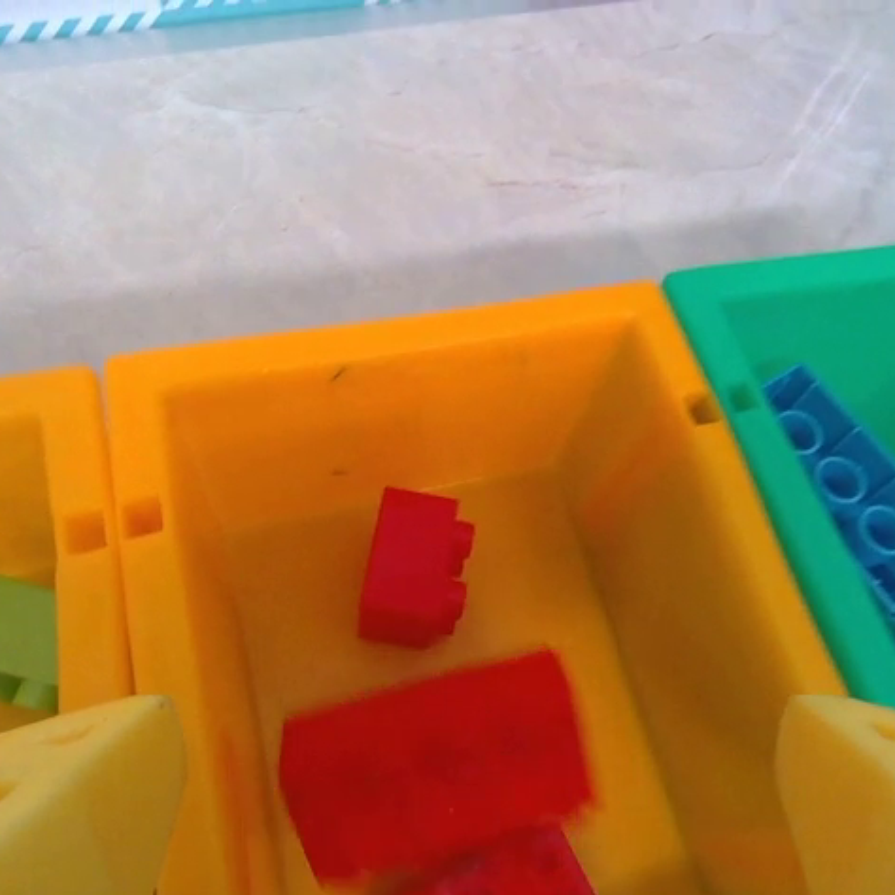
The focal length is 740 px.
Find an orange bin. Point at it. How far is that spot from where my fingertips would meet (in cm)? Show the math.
Where the fingertips would meet: pixel (480, 736), depth ≈ 9.3 cm
Orange bin: pixel (563, 414), depth ≈ 19.7 cm
Forward = object depth - fingertip depth = 19.7 - 9.3 = 10.4 cm
Right of the fingertips ≈ 2.3 cm
Down from the fingertips ≈ -4.6 cm
Distance = √(forward² + right² + down²) = √(10.4² + 2.3² + (-4.6)²) = 11.6 cm
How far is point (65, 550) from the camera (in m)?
0.13
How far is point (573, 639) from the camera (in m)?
0.21
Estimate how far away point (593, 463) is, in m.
0.20
